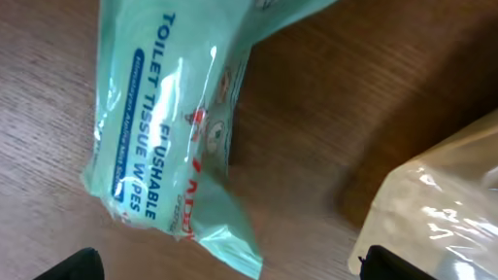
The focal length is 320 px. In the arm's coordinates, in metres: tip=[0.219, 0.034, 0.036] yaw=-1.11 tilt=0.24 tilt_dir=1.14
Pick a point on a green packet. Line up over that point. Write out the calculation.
Green packet: at (182, 25)
Spot straight below the gripper: (242, 247)
Offset right in the picture: about -0.015 m
Offset up in the picture: about 0.067 m
Picture right, in the arm's axes = (cos(yaw), sin(yaw)) = (cos(-1.11), sin(-1.11)) = (0.445, -0.896)
Picture up, in the arm's axes = (-sin(yaw), cos(yaw)) = (0.896, 0.445)
Move = offset right * picture right + offset up * picture up = -0.015 * (0.445, -0.896) + 0.067 * (0.896, 0.445) = (0.053, 0.043) m
New position = tip + move = (0.219, 0.034) + (0.053, 0.043) = (0.272, 0.077) m
Length of the move = sqrt(0.053^2 + 0.043^2) = 0.068 m
Lined up to begin with (within 0.02 m)? 0.068 >= 0.02, so no
